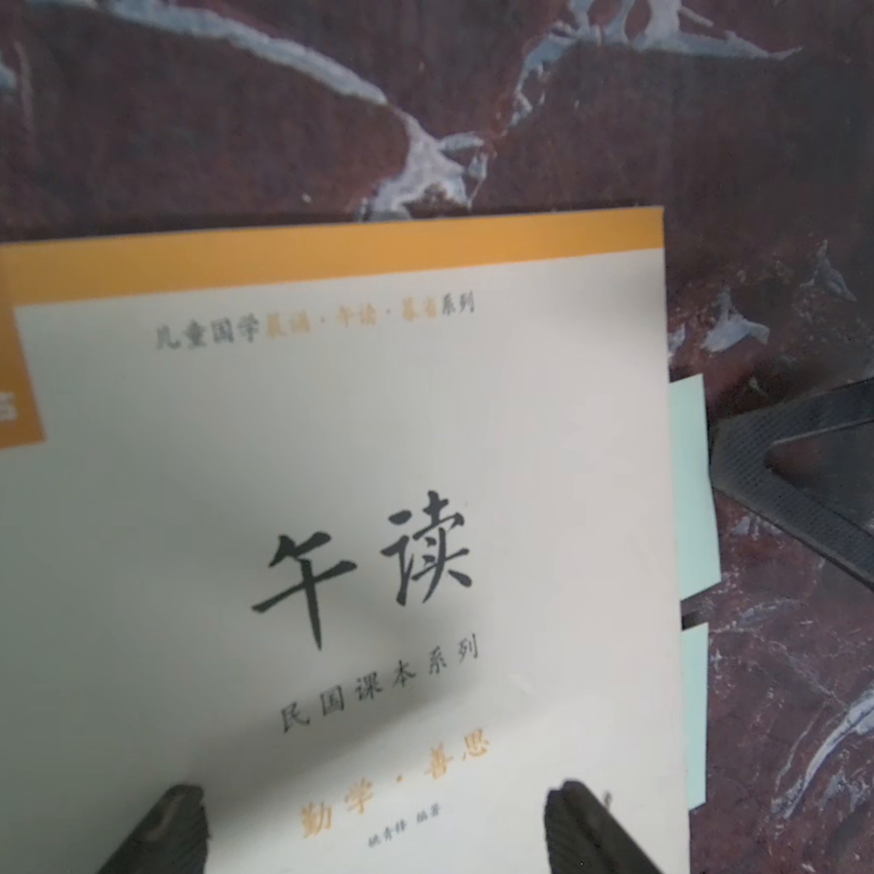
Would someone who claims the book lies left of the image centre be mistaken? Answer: no
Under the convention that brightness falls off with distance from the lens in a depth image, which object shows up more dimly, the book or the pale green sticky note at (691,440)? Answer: the pale green sticky note
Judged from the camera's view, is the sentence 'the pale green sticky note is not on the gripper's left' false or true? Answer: true
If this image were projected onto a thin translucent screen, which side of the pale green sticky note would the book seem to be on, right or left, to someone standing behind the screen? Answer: right
